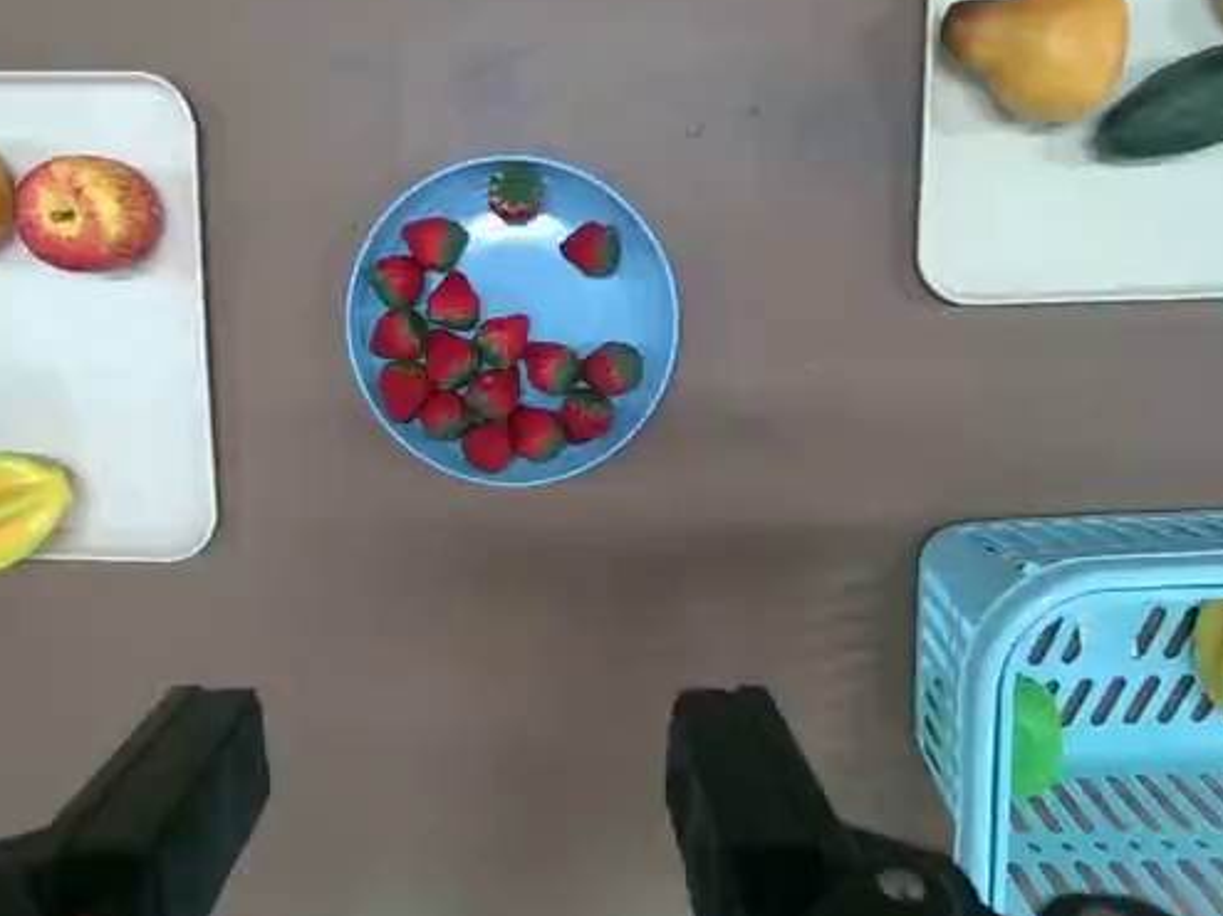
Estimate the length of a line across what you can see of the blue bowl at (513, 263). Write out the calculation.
Actual size ≈ 19.9 cm
Edge pixels: (347, 321), (679, 321)
Apparent size = 679 - 347 = 332 px
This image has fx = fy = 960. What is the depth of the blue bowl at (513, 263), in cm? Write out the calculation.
Depth = focal length × actual size / apparent size = 960 × 19.9 / 332 = 57.5 cm
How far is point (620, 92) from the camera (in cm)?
56.7
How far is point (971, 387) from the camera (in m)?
0.594
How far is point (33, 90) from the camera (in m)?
0.578
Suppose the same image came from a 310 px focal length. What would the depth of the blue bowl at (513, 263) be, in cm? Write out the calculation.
Depth = focal length × actual size / apparent size = 310 × 19.9 / 332 = 18.6 cm
